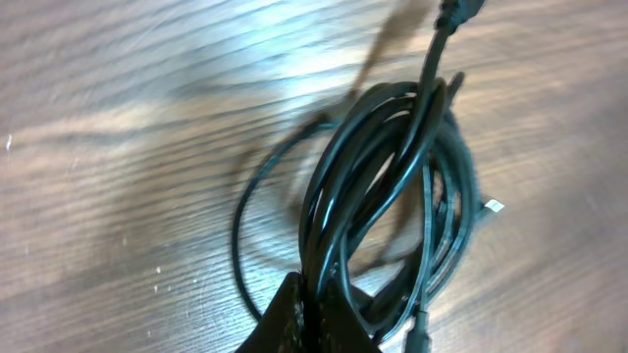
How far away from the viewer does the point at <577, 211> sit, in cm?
22.3 cm or so.

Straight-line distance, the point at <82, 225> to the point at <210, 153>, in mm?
I get 71 mm.

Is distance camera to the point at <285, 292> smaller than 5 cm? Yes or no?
No

